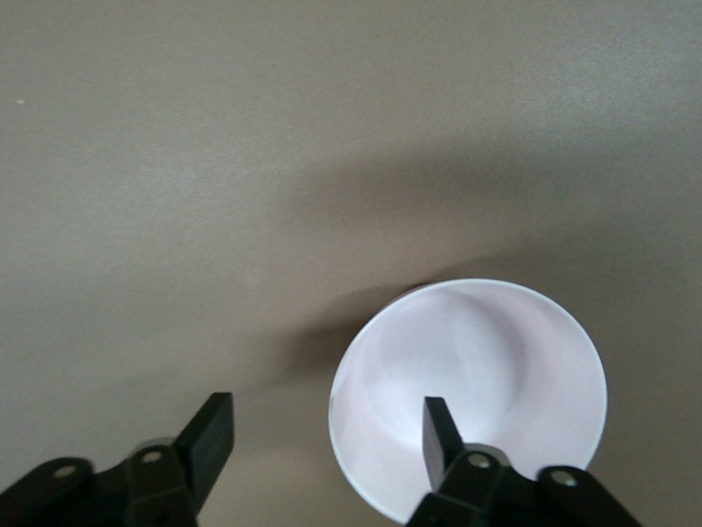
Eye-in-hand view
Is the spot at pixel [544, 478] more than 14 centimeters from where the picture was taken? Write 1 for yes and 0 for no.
0
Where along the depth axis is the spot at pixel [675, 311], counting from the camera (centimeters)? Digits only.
22
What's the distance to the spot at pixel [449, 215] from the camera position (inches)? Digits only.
8
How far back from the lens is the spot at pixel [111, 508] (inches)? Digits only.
4
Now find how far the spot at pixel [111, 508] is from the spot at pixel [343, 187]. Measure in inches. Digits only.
6
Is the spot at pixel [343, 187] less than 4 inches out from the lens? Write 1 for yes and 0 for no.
0
